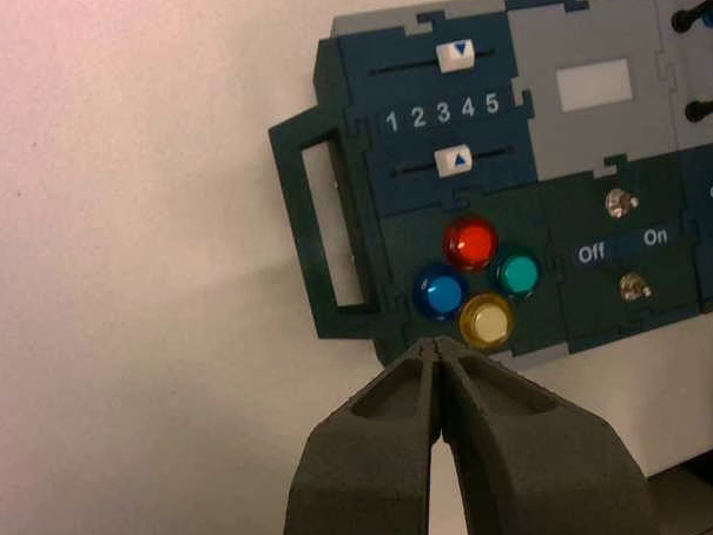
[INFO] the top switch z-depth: 29.8 centimetres.
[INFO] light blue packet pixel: Not in view.
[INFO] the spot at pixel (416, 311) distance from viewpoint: 29.2 centimetres.
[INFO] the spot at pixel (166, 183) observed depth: 35.2 centimetres.
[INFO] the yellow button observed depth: 29.0 centimetres.
